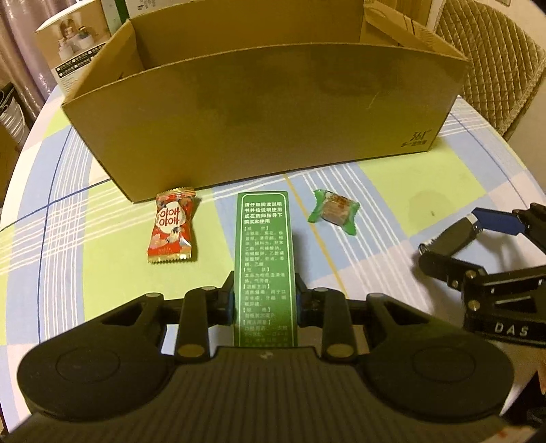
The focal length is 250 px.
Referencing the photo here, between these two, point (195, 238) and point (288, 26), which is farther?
point (288, 26)

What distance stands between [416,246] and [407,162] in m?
0.102

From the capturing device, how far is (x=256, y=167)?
226mm

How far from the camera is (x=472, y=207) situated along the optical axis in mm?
212

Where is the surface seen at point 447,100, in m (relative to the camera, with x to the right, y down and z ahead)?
(0.177, -0.113, 0.182)

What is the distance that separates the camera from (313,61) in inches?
5.50

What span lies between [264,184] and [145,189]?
0.370 feet

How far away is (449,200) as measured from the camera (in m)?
0.219

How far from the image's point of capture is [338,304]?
0.296 ft

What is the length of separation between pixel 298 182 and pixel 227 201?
6.8 cm

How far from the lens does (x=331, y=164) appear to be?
0.808 feet

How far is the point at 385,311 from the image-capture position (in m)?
0.079

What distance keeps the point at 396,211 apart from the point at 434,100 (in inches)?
4.53

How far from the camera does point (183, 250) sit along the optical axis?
0.194 m

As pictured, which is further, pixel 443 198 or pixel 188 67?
pixel 443 198

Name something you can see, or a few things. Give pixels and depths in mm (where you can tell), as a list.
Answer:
- open cardboard box [273,112]: 174 mm
- white carton [72,61]
- long green medicine box [263,245]: 129 mm
- red candy packet [172,226]: 200 mm
- quilted chair [494,61]
- green-wrapped candy [334,211]: 204 mm

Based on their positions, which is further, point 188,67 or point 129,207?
point 129,207

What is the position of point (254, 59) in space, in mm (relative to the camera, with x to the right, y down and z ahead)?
(-7, -95, 132)
